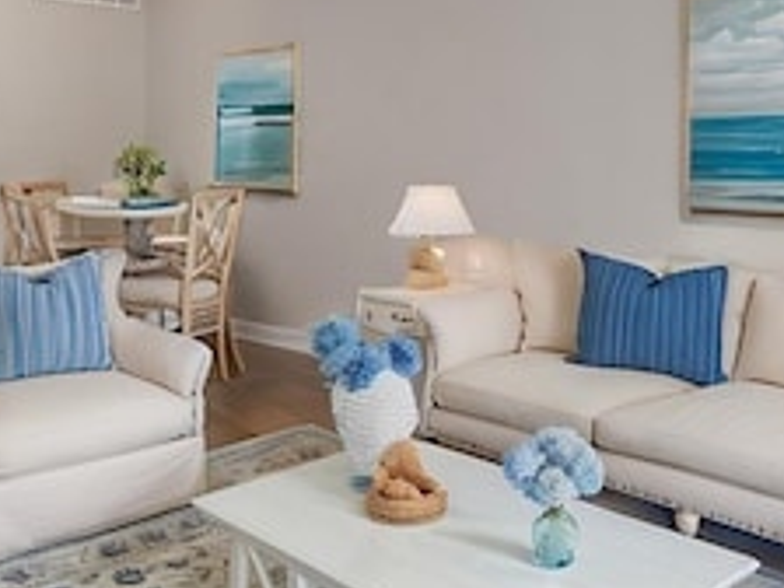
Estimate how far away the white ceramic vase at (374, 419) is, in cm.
234.4
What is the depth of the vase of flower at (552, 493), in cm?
191.6
